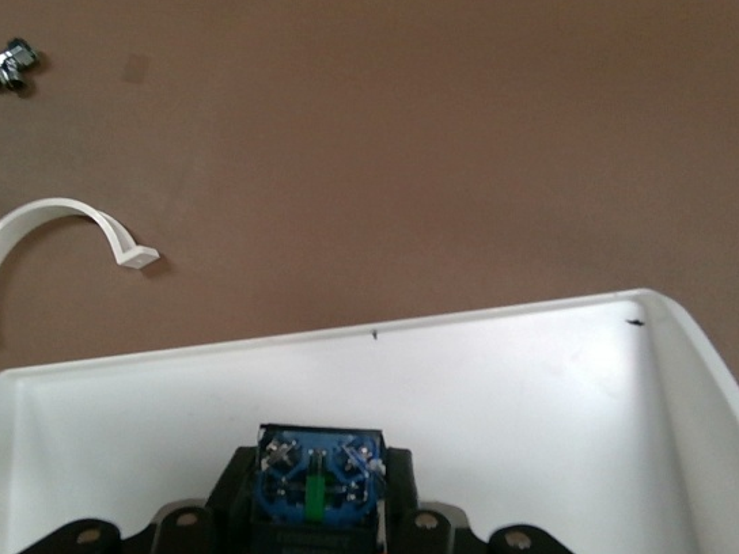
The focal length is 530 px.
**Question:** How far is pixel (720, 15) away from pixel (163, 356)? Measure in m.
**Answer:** 0.488 m

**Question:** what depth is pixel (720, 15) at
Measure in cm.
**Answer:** 42.7 cm

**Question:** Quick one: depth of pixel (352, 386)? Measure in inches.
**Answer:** 7.8 in

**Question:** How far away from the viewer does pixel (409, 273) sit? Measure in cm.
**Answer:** 41.9 cm

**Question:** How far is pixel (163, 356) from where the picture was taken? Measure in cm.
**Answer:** 21.0 cm

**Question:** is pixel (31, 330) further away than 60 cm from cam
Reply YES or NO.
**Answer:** NO

